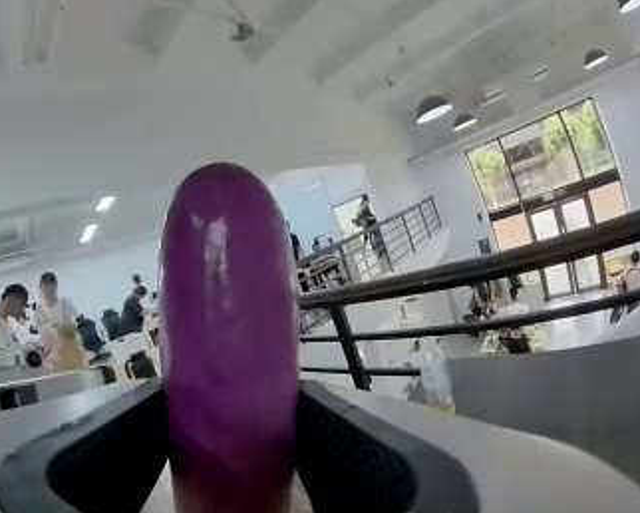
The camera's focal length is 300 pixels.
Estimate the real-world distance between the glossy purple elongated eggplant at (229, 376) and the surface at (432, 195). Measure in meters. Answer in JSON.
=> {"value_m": 8.45}
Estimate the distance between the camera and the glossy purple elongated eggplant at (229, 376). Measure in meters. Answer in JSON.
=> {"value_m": 0.08}
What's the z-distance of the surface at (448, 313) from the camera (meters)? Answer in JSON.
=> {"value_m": 8.31}
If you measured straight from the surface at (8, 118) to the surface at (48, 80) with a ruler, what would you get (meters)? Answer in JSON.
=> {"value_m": 0.51}
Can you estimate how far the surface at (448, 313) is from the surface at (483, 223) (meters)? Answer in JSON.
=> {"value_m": 2.50}
